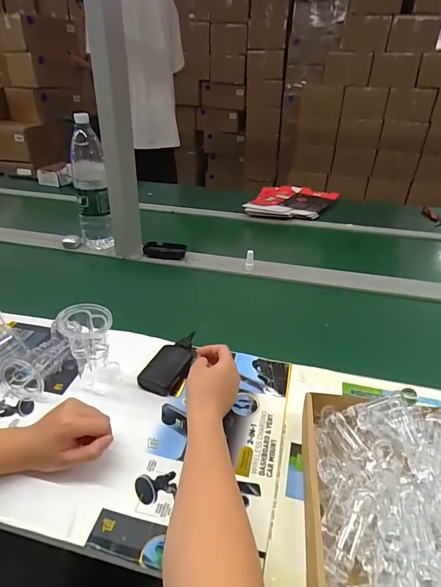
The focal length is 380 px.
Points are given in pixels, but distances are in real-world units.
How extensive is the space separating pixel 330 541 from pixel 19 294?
1.06 metres

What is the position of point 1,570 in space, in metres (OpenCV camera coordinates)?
(-0.289, 0.367, 0.502)

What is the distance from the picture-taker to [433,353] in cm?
91.2

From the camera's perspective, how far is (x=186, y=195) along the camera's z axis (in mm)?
1588

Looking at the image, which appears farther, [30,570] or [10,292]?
[10,292]

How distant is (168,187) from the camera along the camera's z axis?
1.61 meters

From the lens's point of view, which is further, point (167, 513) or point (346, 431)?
point (346, 431)

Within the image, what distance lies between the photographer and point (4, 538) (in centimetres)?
52.2

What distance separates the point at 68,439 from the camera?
0.43 m

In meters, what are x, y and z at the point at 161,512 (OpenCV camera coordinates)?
(-0.066, 0.244, 0.422)

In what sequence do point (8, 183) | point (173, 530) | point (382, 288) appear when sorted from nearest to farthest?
point (173, 530) → point (382, 288) → point (8, 183)

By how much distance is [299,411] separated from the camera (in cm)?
54.9

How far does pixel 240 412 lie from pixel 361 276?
523mm

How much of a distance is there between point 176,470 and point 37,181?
5.114ft

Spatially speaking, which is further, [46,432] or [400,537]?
[46,432]

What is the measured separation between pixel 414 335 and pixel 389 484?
1.953 feet

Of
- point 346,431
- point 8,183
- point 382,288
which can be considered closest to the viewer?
point 346,431

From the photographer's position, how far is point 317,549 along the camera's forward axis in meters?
0.36

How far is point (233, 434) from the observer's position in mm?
524

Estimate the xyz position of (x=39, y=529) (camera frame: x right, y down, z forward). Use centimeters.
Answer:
(-19.3, 25.2, 40.5)

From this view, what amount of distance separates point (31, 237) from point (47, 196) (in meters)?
0.51

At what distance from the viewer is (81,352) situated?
53.2 cm

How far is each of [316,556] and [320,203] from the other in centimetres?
123.2
